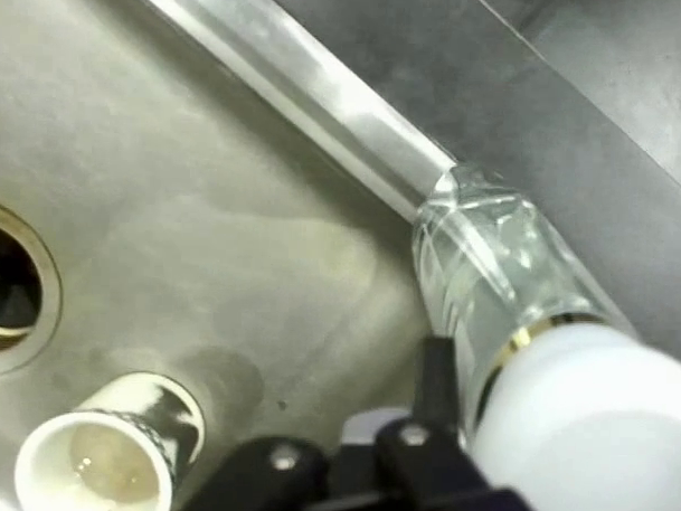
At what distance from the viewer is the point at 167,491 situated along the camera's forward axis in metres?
0.451

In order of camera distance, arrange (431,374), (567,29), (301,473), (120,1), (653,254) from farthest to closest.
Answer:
(567,29) → (120,1) → (653,254) → (431,374) → (301,473)

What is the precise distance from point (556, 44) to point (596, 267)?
2.909 feet

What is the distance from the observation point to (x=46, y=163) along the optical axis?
20.25 inches

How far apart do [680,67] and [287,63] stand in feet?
3.167

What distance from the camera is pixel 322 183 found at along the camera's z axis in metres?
0.492

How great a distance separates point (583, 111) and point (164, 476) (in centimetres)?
28.9

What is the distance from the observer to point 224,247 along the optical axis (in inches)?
20.02

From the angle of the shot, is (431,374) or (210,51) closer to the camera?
(431,374)

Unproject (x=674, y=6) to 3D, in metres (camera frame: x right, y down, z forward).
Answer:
(0.475, -0.355, 1.142)

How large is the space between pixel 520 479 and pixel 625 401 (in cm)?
2.0

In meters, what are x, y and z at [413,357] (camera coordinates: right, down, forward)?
(0.042, 0.058, 0.462)

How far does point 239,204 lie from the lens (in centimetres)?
50.2

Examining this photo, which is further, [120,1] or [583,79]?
[583,79]

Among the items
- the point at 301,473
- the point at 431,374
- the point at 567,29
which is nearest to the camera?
the point at 301,473

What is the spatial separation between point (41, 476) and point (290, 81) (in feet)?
0.873

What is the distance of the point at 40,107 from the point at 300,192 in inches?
6.23

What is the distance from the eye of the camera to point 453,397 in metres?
0.136

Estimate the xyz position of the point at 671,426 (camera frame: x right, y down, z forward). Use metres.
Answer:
(0.050, 0.026, 0.117)

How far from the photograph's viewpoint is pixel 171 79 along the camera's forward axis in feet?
1.624

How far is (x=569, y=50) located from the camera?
3.824 feet

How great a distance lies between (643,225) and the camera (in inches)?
13.79
